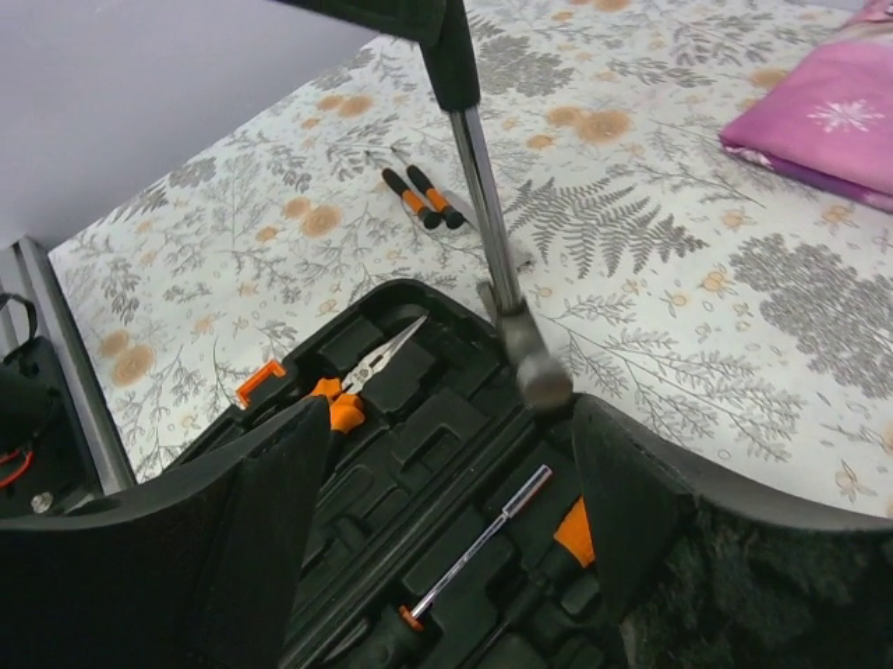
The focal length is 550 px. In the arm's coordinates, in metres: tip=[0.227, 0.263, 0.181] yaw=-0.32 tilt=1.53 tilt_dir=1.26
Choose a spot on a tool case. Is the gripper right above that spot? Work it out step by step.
Tool case: at (448, 442)
Where the gripper would land: (532, 562)
Error right in the image ≈ -0.042 m
Error up in the image ≈ 0.069 m
Image right, in the arm's axes = (cos(yaw), sin(yaw)) = (cos(-0.32), sin(-0.32)) = (0.949, -0.315)
Image up, in the arm's axes = (-sin(yaw), cos(yaw)) = (0.315, 0.949)
Move = error right · image right + error up · image up = -0.042 · (0.949, -0.315) + 0.069 · (0.315, 0.949) = (-0.018, 0.079) m
Target = tip + move = (0.227, 0.263) + (-0.018, 0.079) = (0.209, 0.342) m
Distance to move = √((-0.018)² + 0.079²) = 0.081 m
Lined up (within 0.02 m)? 0.081 ≥ 0.02, so no
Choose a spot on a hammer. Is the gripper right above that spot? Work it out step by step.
Hammer: at (436, 24)
Where the gripper would land: (532, 562)
Error right in the image ≈ 0.014 m (as if seen from straight overhead; perspective puts the point's pixel left of the landing spot)
Error up in the image ≈ 0.086 m
Image right, in the arm's axes = (cos(yaw), sin(yaw)) = (cos(-0.32), sin(-0.32)) = (0.949, -0.315)
Image up, in the arm's axes = (-sin(yaw), cos(yaw)) = (0.315, 0.949)
Move = error right · image right + error up · image up = 0.014 · (0.949, -0.315) + 0.086 · (0.315, 0.949) = (0.040, 0.077) m
Target = tip + move = (0.227, 0.263) + (0.040, 0.077) = (0.267, 0.340) m
Distance to move = √(0.040² + 0.077²) = 0.087 m
Lined up (within 0.02 m)? 0.087 ≥ 0.02, so no
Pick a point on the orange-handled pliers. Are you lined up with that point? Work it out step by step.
Orange-handled pliers: at (342, 390)
Where the gripper would land: (532, 562)
Error right in the image ≈ -0.112 m
Error up in the image ≈ 0.113 m
Image right, in the arm's axes = (cos(yaw), sin(yaw)) = (cos(-0.32), sin(-0.32)) = (0.949, -0.315)
Image up, in the arm's axes = (-sin(yaw), cos(yaw)) = (0.315, 0.949)
Move = error right · image right + error up · image up = -0.112 · (0.949, -0.315) + 0.113 · (0.315, 0.949) = (-0.071, 0.143) m
Target = tip + move = (0.227, 0.263) + (-0.071, 0.143) = (0.156, 0.406) m
Distance to move = √((-0.071)² + 0.143²) = 0.160 m
Lined up (within 0.02 m)? 0.160 ≥ 0.02, so no
